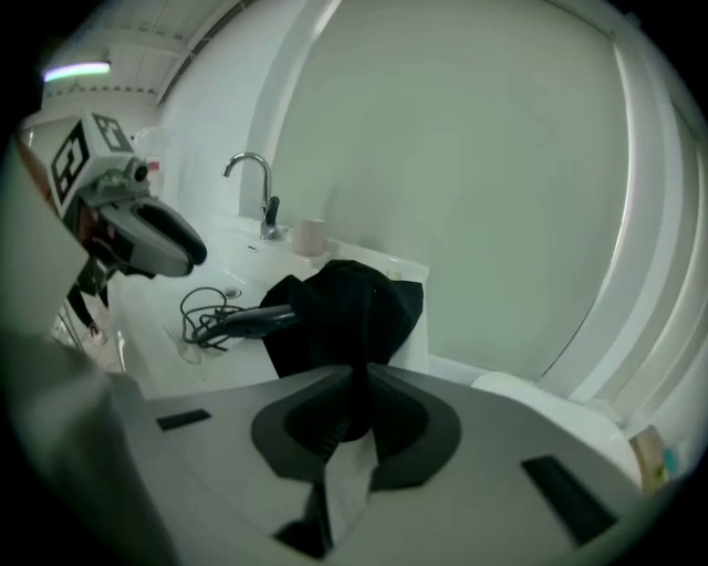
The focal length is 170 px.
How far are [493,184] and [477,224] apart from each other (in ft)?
0.486

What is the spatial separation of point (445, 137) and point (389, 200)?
28.7 centimetres

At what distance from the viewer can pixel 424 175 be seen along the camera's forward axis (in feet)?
1.544

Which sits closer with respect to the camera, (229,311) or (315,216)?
(229,311)

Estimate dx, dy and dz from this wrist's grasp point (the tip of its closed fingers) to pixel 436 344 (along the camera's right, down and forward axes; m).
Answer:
(0.345, 0.217, 0.537)

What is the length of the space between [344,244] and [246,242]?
1.071ft

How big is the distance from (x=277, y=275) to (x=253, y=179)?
501mm

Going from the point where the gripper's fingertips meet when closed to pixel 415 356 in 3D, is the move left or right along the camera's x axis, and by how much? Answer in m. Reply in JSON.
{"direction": "right", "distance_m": 0.080}

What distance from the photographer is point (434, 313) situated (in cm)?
60.8

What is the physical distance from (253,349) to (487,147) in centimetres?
76.4

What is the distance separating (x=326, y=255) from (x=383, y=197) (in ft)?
0.946

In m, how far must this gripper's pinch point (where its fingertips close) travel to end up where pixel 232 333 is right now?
0.157

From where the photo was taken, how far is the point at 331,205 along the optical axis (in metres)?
0.611

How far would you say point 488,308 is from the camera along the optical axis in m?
0.528

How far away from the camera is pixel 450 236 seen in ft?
1.657

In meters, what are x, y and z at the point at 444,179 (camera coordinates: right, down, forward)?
(0.281, -0.326, 0.454)

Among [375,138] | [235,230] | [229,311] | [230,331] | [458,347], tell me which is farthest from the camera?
[458,347]

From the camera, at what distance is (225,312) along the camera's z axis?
0.362m

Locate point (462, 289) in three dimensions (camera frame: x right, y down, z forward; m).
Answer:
(0.383, 0.030, 0.543)

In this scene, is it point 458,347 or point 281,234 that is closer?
point 281,234

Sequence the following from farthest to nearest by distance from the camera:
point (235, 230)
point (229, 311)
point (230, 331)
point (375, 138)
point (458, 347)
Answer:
point (458, 347)
point (235, 230)
point (375, 138)
point (229, 311)
point (230, 331)

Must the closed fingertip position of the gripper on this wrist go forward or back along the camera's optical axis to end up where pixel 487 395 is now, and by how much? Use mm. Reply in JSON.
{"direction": "back", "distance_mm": 54}

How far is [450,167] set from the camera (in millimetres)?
433

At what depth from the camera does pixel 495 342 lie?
0.551 metres

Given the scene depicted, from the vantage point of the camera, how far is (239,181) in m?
0.552

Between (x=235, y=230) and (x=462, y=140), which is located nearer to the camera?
(x=462, y=140)

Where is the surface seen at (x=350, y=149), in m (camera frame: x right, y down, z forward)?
(-0.024, -0.478, 0.518)
